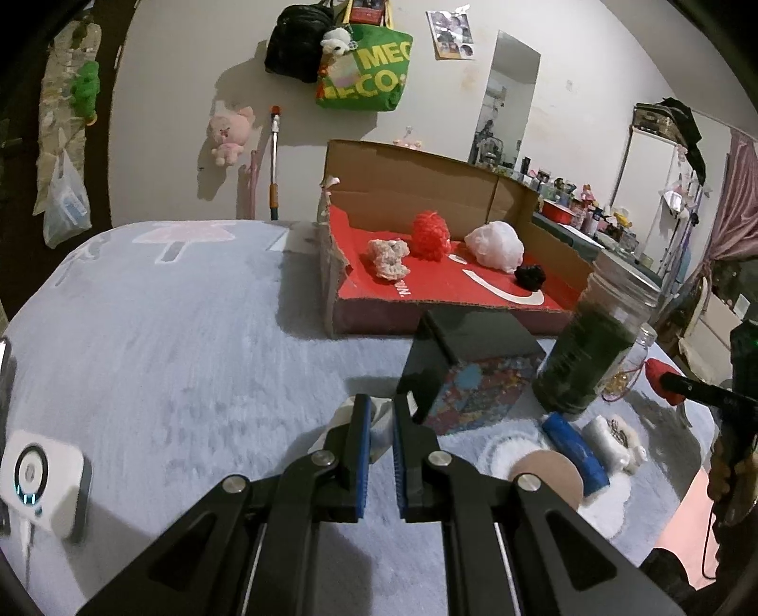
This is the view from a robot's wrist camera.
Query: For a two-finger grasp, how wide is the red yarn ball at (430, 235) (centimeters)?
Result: Just about 5.1 cm.
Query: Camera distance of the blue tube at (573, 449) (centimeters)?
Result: Maybe 15.3 cm.
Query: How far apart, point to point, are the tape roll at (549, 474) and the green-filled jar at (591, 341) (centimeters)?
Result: About 9.3 cm.
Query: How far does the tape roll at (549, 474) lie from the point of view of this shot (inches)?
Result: 5.5 in.
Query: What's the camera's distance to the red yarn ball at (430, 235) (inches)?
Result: Around 13.8 in.
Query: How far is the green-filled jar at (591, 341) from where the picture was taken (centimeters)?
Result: The depth is 16.1 cm.
